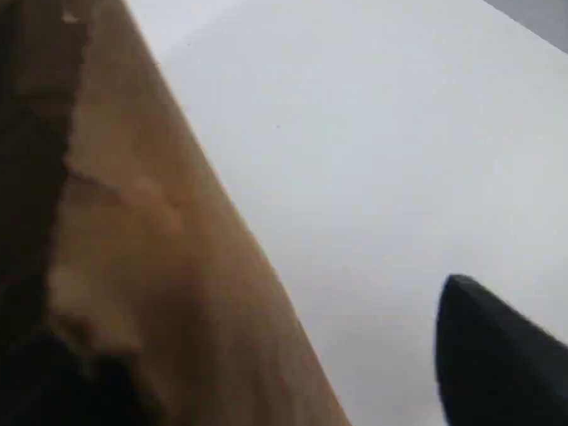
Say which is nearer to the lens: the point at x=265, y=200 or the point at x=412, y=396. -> The point at x=412, y=396.
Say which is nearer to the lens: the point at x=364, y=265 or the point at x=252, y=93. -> The point at x=364, y=265.
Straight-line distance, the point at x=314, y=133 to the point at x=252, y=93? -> About 5.8 centimetres.
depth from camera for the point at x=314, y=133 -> About 37.3 centimetres.
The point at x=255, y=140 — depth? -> About 37.8 centimetres.
